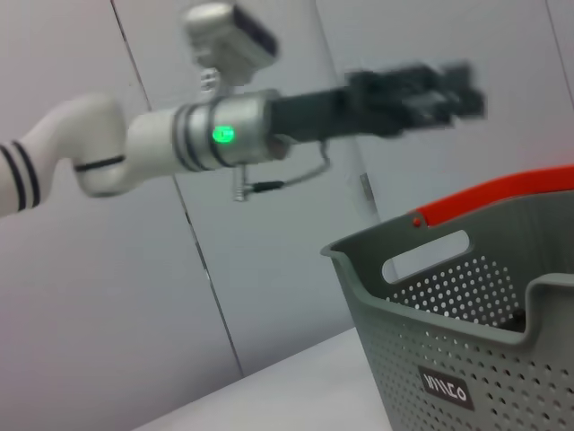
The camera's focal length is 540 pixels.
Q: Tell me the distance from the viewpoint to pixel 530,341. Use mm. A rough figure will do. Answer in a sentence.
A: The distance from the camera to pixel 530,341 is 284mm.
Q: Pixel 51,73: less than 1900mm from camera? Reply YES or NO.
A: YES
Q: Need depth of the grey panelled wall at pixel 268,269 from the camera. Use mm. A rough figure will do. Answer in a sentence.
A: The z-distance from the camera to the grey panelled wall at pixel 268,269 is 896mm.
